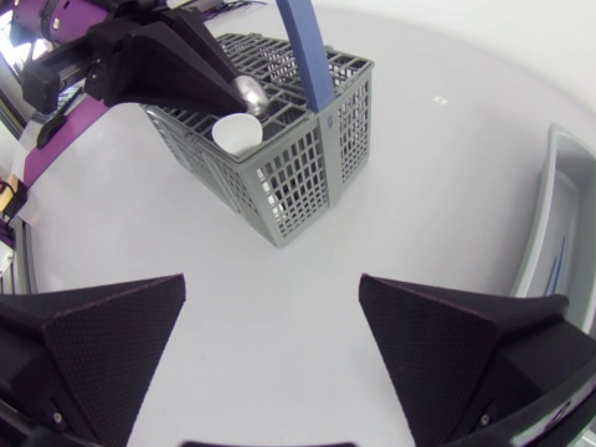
nearest to cam (the basket at <287, 162>|the surface at <446, 66>) ... The basket at <287, 162>
the surface at <152, 314> depth estimate ... 7.2 cm
depth of the surface at <106, 121> ... 48.3 cm
